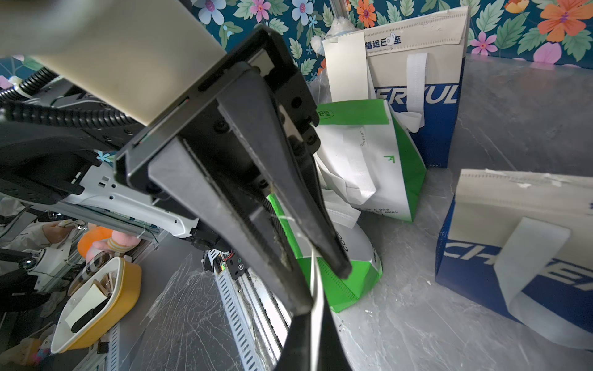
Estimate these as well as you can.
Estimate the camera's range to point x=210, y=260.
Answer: The depth is 59.8 centimetres.
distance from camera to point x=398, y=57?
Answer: Roughly 29.8 centimetres from the viewpoint.
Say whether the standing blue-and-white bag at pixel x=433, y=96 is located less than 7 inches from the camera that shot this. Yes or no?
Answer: No
